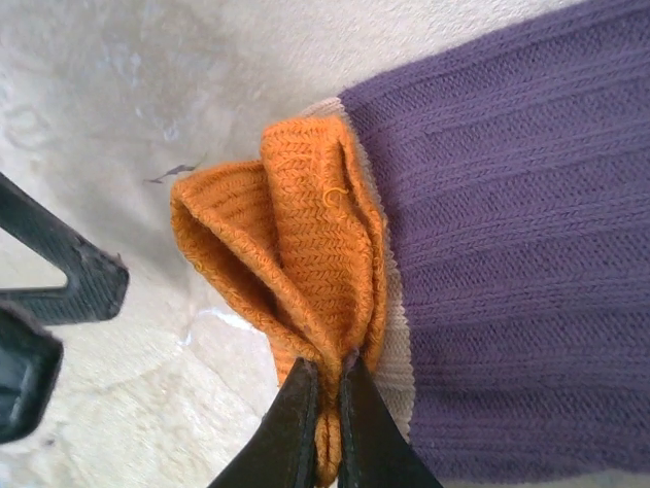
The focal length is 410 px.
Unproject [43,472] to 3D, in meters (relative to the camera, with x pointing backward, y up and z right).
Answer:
(-0.166, -0.093, -0.115)

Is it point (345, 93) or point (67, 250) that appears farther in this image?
point (345, 93)

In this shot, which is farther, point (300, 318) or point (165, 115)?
point (165, 115)

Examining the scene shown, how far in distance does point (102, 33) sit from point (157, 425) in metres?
0.155

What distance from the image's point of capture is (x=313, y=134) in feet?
0.296

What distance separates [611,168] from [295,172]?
0.066m

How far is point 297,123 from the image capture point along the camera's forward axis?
0.092 m

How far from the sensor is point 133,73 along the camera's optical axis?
154 millimetres

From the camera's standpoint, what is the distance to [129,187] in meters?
0.151

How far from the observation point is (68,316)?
0.080 metres

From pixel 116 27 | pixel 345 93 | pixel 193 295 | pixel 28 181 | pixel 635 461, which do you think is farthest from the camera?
pixel 28 181

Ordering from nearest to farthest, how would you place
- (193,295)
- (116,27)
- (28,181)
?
(193,295), (116,27), (28,181)

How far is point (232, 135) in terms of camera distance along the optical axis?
0.423 ft

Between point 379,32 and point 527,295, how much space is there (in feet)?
0.250

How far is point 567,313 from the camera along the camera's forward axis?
8.4 centimetres

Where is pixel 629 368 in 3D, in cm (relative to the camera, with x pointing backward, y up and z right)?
(-7.8, -2.4, 5.9)

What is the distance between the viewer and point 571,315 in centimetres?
8.3

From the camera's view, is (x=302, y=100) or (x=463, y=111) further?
(x=302, y=100)

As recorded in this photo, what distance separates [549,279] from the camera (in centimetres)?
8.5

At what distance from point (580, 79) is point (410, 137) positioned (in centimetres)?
3.7

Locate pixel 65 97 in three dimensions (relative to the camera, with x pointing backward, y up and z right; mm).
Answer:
(-175, 64, -113)

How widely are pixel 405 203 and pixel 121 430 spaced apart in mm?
129

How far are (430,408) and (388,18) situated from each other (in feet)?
0.324
